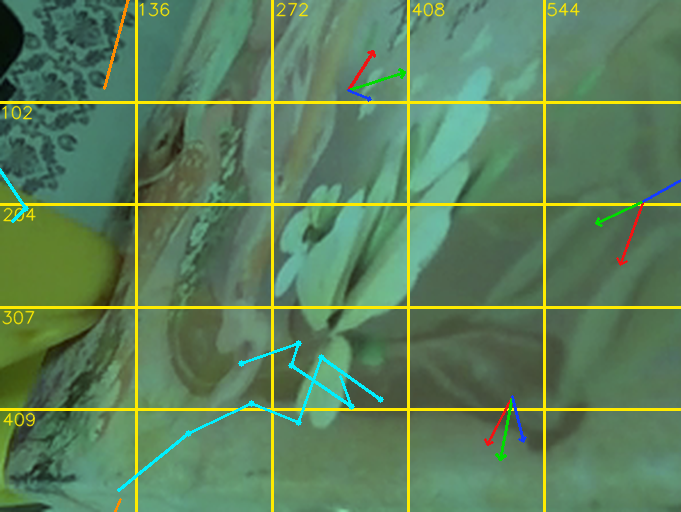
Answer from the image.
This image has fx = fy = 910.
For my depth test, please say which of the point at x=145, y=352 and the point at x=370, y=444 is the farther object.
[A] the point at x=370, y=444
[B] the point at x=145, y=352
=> [B]
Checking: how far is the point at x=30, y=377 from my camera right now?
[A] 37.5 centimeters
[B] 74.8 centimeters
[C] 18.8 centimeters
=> [C]
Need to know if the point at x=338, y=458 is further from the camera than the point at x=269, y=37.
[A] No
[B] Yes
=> [A]
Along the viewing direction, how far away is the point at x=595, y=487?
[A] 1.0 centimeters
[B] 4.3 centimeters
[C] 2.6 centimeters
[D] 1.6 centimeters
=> [B]
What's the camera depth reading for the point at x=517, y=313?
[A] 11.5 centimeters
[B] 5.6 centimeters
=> [B]
